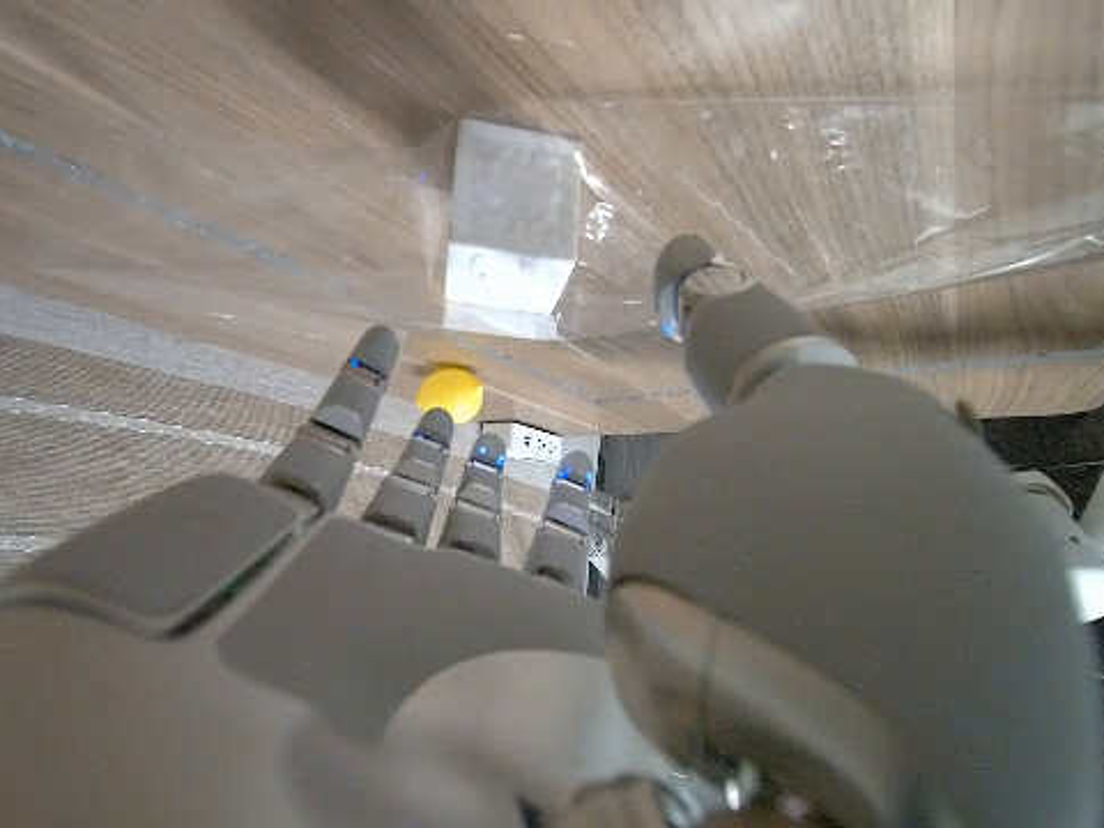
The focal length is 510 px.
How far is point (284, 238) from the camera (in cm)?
30.6
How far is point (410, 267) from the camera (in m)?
0.336
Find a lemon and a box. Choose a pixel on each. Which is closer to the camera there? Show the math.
Lemon: at (447, 389), depth ≈ 54.2 cm
Box: at (514, 226), depth ≈ 21.5 cm
Depths: 21.5 < 54.2
Closer: box
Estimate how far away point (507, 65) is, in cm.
18.0
